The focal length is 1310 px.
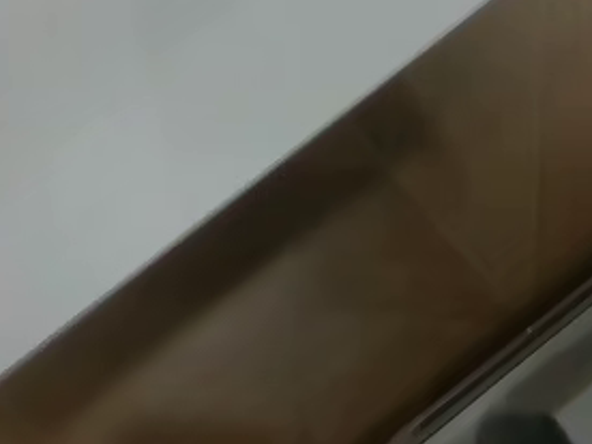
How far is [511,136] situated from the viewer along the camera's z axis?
1.35m

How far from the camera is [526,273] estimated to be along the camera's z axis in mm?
1324

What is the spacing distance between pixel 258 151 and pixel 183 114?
0.02 meters

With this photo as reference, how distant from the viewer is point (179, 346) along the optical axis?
1265 mm

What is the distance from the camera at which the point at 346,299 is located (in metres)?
1.29

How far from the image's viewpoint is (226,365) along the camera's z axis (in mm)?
1269

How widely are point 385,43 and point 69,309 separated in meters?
0.11

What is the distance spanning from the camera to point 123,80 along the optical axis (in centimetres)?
35.7

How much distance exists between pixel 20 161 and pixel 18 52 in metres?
0.03

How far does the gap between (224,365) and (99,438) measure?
135mm

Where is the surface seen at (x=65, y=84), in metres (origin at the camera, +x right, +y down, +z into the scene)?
(-0.062, -0.037, 0.355)

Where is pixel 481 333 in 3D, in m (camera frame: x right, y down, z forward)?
(0.184, 0.111, 1.307)

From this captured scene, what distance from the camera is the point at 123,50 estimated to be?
0.36m

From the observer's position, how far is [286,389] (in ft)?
4.18

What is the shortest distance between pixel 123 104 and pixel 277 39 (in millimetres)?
47

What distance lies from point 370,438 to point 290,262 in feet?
0.61

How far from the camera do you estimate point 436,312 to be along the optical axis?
130.4cm

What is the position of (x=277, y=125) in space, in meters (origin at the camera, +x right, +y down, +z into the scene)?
(-0.005, -0.027, 0.360)
